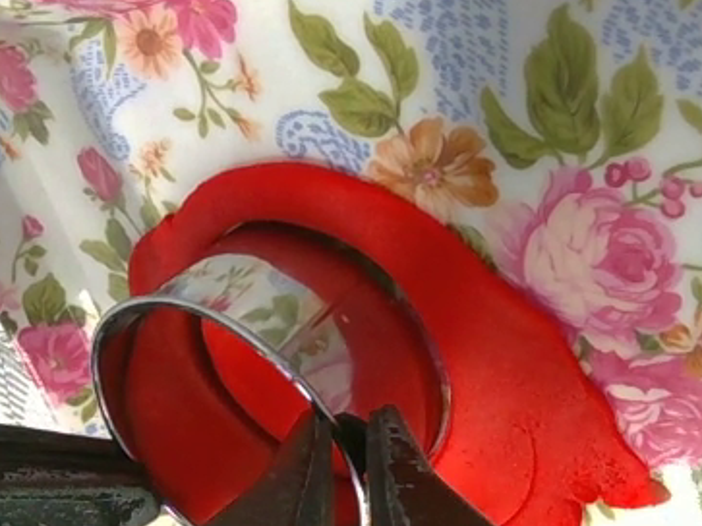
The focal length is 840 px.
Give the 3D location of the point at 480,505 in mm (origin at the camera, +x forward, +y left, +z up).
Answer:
(174, -27, -51)

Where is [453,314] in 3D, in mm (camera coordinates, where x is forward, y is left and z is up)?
(159, -19, -10)

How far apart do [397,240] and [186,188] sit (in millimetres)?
53

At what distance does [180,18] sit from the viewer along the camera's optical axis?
164 millimetres

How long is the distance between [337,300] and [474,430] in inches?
1.55

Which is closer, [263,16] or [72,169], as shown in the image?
[263,16]

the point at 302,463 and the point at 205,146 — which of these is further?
the point at 205,146

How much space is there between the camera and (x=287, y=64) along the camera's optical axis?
0.509 ft

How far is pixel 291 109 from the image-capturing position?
160 mm

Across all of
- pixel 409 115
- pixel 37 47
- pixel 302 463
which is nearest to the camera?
pixel 302 463

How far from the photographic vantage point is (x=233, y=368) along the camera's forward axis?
0.638ft

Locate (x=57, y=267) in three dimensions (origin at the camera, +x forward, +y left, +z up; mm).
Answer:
(224, 79, -2)

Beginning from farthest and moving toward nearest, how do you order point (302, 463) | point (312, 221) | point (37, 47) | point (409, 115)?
1. point (37, 47)
2. point (312, 221)
3. point (409, 115)
4. point (302, 463)

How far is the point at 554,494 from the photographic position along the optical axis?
6.53 inches

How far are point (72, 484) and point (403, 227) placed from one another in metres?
0.084

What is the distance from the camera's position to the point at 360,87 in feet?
0.489

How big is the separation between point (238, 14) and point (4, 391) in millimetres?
191

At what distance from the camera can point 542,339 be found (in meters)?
0.152

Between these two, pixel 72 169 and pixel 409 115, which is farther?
pixel 72 169

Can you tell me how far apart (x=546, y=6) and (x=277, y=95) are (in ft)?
0.179

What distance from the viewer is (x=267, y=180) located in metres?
0.170

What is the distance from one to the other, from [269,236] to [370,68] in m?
0.042

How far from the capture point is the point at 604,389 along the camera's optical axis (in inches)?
5.93
